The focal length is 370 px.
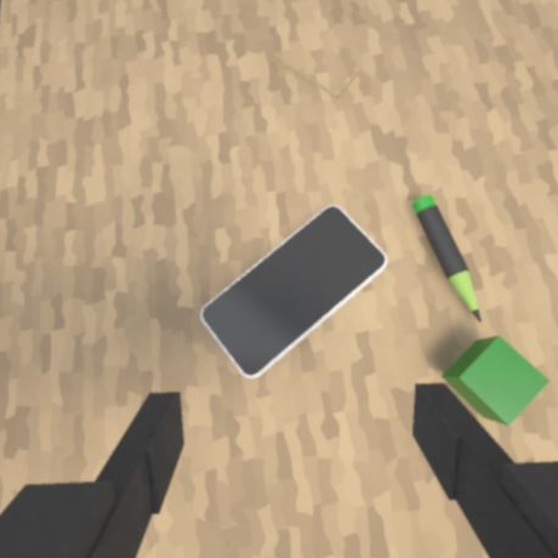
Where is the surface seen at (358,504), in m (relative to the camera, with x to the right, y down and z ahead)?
(0.055, 0.155, 0.262)

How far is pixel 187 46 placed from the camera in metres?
0.373

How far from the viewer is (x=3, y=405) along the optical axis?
0.310 meters

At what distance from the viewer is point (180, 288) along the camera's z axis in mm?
315

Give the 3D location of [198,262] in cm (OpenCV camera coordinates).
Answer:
(-6.8, -1.4, 31.8)

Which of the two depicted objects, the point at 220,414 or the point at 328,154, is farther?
the point at 328,154

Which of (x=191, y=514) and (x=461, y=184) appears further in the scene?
(x=461, y=184)

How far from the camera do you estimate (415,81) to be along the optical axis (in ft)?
1.094

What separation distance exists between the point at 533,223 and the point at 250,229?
9.02 inches

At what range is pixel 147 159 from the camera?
0.348 meters

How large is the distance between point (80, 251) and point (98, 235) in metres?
0.020

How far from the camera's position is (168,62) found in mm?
372

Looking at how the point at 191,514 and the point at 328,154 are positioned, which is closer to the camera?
the point at 191,514

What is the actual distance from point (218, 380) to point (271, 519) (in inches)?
4.03

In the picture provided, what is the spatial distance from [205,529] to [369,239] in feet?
0.798

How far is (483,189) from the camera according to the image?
0.992 ft

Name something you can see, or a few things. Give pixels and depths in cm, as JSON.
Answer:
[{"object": "phone", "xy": [292, 290], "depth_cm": 29.4}, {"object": "cube", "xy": [495, 380], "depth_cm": 23.3}, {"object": "marker", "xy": [445, 249], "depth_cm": 27.8}]

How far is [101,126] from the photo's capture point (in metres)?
0.363
